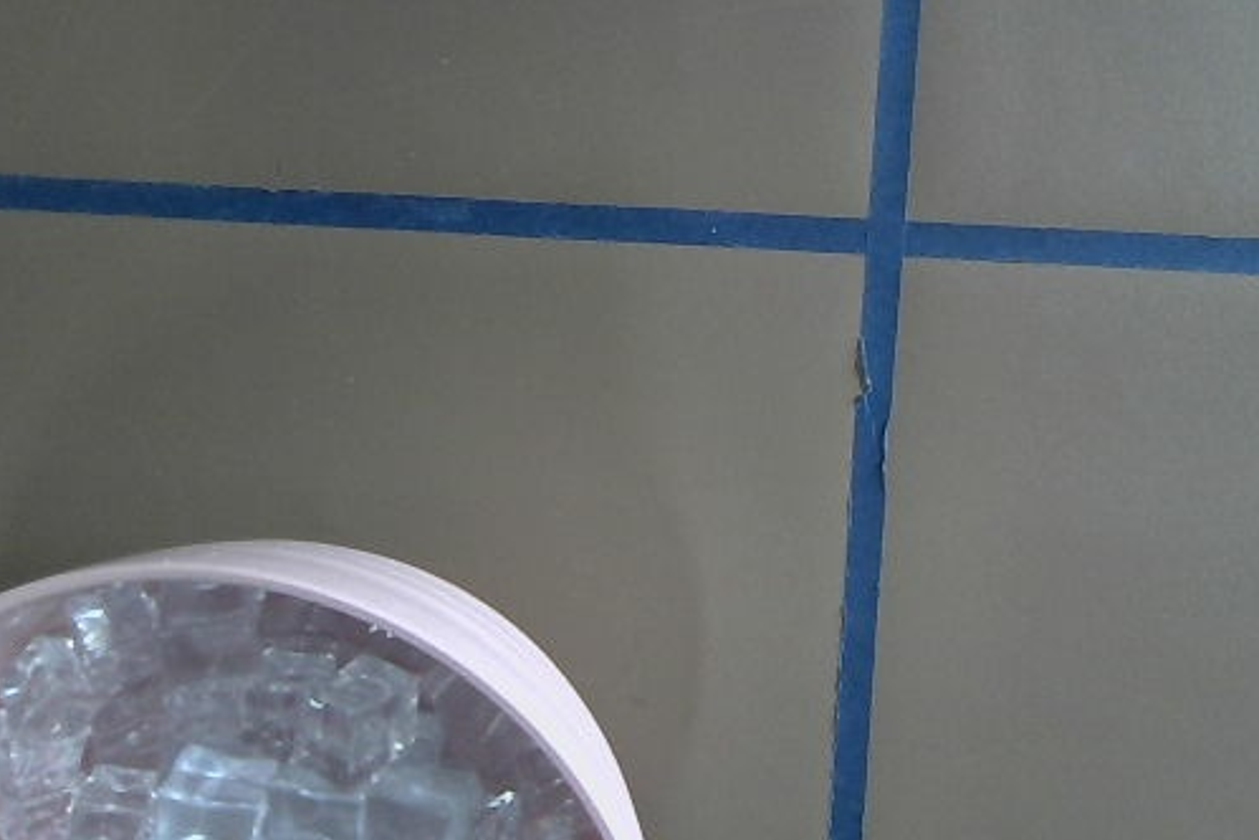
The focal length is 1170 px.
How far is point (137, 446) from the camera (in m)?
0.338
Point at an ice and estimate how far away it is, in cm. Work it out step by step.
Pixel: (362, 712)
Endpoints: (331, 780), (389, 664)
Size in the image = sqrt((389 - 331)**2 + (780 - 664)**2) = 130 px
Actual size ~ 3.1 cm
Distance = focal length * actual size / size in the image = 1170 * 3.1 / 130 = 27.9 cm
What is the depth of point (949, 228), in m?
0.324
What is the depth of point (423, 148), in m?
0.326
